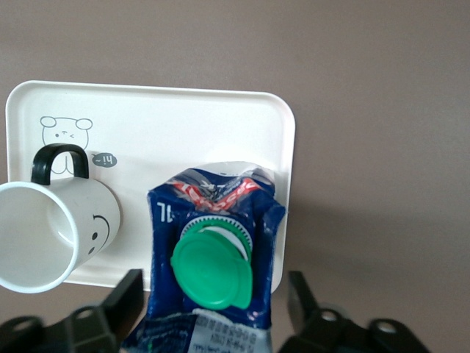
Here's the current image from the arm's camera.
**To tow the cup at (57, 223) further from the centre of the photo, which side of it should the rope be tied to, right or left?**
Left.

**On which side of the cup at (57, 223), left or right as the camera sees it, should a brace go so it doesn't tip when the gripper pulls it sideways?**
Right.

